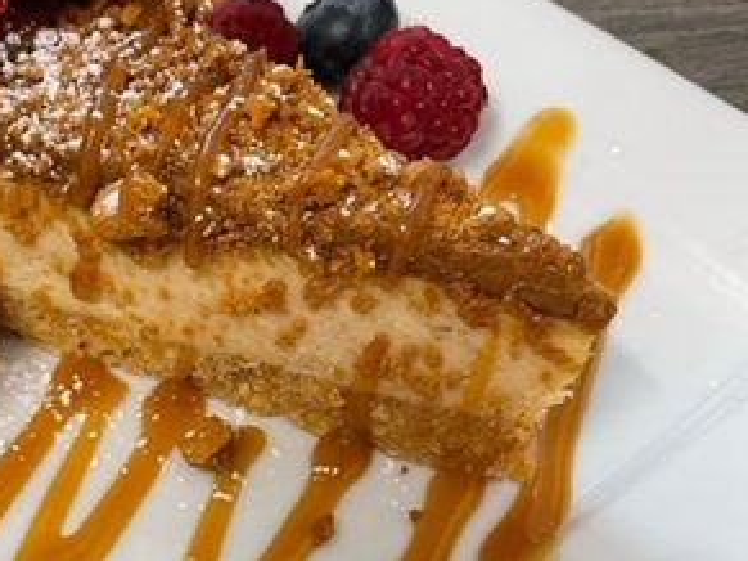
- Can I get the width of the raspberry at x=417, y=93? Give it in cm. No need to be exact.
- 2 cm or so.
